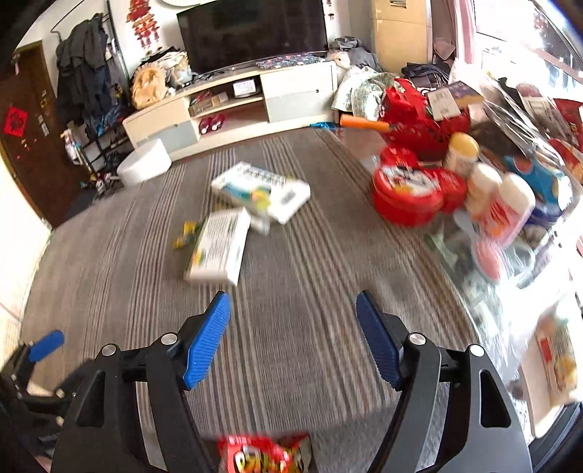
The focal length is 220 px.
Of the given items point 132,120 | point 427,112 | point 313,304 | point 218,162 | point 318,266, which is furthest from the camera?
point 132,120

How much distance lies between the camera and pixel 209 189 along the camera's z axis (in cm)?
39.3

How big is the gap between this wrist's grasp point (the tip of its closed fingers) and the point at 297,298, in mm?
110

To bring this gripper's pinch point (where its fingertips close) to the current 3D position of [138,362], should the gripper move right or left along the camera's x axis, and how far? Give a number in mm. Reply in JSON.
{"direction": "left", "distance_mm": 59}

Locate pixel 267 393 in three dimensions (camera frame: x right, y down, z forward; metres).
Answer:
(-0.022, 0.146, 0.174)

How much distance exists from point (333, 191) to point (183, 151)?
1.433 metres

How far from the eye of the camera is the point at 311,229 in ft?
0.969

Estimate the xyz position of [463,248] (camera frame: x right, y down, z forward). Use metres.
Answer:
(0.232, 0.013, 0.237)

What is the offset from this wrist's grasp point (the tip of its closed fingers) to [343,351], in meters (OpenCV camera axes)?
(0.049, 0.072, 0.063)

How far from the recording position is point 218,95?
1.261 m

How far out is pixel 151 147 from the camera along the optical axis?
1.105 meters

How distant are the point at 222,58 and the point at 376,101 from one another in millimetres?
1172

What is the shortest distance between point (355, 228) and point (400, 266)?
0.079m

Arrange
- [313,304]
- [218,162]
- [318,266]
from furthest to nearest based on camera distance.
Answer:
[218,162] → [318,266] → [313,304]

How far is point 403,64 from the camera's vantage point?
3.602ft

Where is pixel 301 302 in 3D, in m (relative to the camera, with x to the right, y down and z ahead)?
(0.011, 0.068, 0.232)

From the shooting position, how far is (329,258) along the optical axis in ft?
0.864

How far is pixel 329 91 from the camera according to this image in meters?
1.244

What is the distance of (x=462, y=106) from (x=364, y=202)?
0.865 feet

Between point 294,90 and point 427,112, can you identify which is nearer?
point 427,112

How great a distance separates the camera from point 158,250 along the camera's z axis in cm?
31.2

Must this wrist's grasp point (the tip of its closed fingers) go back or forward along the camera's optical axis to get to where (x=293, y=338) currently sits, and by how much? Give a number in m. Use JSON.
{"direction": "forward", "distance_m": 0.079}

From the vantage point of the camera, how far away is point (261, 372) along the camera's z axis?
7.44 inches

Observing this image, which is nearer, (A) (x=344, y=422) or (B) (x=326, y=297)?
(A) (x=344, y=422)

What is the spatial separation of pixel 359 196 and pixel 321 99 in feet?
4.256

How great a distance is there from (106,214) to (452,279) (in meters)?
0.699

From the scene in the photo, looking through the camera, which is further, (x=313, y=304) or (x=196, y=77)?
(x=196, y=77)
